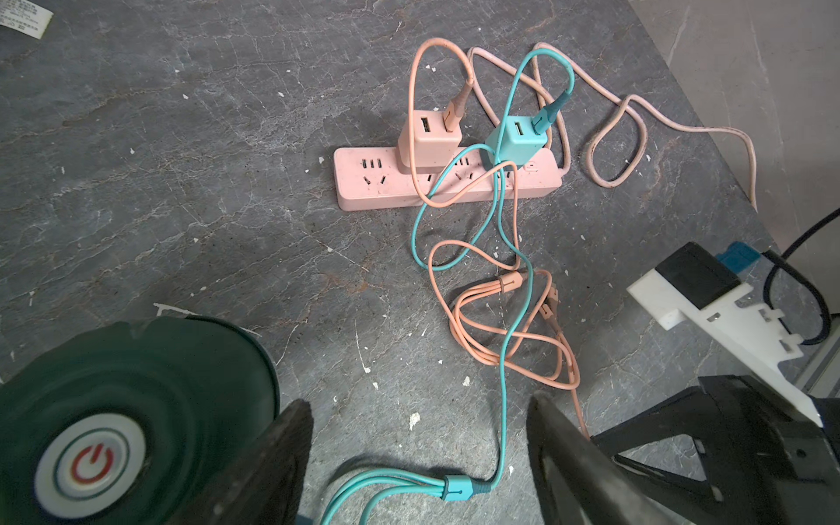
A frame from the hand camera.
Of the two upright gridlines in a rule-of-thirds overlay, which one, left or right, is closer to the dark green meat grinder @ (159, 372)?
Left
Measuring in pixels up from the bottom edge of the photo, is the teal adapter @ (516, 140) at a lesser height than the dark green meat grinder @ (159, 372)?
No
Would it be wrong to deny that the teal adapter @ (516, 140) is to the right of the dark green meat grinder @ (159, 372), from the camera's perspective?
Yes
Picture a shutter sliding down over the image from the top. Which gets covered first: the dark green meat grinder @ (159, 372) or the teal adapter @ (516, 140)?
The teal adapter
